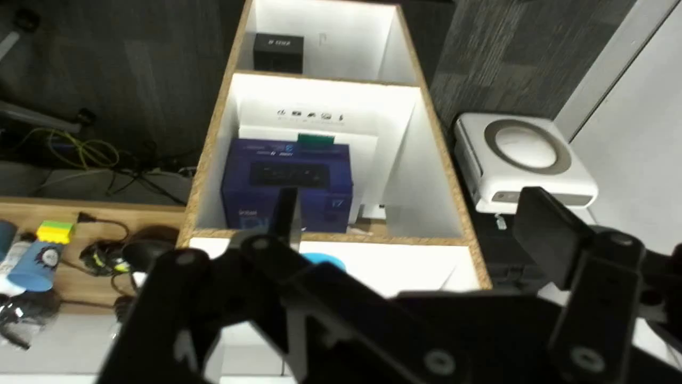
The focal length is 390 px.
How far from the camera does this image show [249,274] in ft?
0.35

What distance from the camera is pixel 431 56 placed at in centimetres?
89.0

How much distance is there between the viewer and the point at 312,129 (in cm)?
61.1
